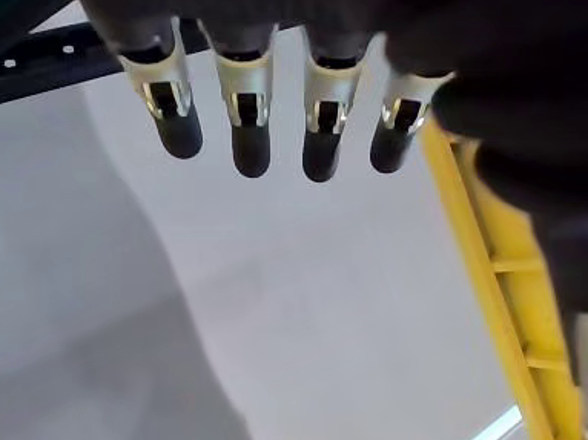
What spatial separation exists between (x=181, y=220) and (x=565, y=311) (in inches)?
26.65

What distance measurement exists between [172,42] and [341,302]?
73.3cm

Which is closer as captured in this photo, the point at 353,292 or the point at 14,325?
the point at 14,325

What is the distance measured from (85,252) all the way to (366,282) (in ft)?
1.506

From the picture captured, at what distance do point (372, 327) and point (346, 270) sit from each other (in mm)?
112

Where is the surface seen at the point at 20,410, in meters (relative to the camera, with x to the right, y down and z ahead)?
(-0.371, 0.257, 0.611)

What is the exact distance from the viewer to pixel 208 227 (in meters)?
0.743

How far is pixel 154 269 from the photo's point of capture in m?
0.704

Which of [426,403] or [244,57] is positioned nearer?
[244,57]

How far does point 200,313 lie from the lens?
2.363 feet

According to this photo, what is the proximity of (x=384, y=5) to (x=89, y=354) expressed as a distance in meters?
0.693

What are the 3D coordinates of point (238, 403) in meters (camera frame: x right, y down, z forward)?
(-0.087, 0.290, 0.721)

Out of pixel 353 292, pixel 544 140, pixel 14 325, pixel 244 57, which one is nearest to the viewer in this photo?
pixel 544 140

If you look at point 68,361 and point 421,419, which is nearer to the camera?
point 68,361

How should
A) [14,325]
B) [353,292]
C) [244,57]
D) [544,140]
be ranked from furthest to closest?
[353,292]
[14,325]
[244,57]
[544,140]

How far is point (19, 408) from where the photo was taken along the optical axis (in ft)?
2.002

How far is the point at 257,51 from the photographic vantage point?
131 millimetres

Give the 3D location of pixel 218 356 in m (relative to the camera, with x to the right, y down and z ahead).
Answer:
(-0.117, 0.212, 0.721)

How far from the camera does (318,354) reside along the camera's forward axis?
785 mm

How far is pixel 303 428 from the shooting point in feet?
2.481

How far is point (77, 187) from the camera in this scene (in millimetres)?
685

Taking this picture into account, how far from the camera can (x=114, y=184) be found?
702 millimetres

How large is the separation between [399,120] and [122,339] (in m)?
0.600
